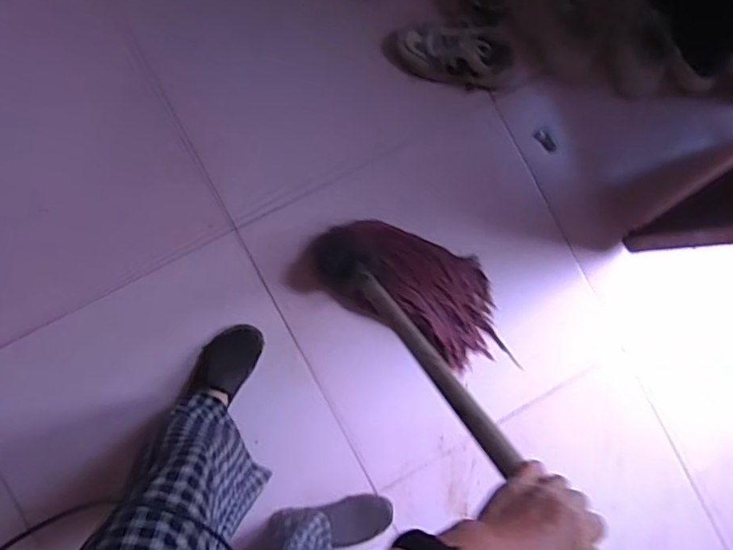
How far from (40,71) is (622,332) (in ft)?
4.25

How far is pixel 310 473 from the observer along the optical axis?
1.17 meters

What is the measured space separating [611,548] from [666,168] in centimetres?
89.0

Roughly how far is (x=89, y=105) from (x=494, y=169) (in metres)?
0.86

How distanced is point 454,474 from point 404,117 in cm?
75.5

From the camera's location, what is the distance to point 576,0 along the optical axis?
108.8 cm

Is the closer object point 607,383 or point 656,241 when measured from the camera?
point 656,241

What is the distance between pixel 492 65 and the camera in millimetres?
1157

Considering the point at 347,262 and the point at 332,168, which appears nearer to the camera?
the point at 347,262

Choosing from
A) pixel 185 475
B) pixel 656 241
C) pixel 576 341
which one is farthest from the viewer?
pixel 576 341

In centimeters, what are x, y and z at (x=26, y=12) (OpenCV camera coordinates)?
(-65.2, -50.6, 110.6)

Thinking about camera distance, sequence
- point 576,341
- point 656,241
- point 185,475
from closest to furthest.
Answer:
point 185,475, point 656,241, point 576,341

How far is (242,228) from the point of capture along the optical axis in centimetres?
114.7

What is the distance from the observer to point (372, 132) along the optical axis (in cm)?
127.4

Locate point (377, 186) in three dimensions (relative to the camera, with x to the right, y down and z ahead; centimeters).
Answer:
(2.6, -19.5, 125.5)

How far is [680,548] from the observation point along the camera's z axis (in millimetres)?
1167

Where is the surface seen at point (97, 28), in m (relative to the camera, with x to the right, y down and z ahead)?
(-0.539, -0.497, 1.156)

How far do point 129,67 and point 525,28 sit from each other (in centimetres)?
81.2

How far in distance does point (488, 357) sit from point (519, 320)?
103 millimetres

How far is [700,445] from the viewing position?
3.937 ft

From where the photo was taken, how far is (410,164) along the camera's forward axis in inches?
49.27

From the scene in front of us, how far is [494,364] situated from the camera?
1.17m

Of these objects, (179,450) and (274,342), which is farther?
(274,342)
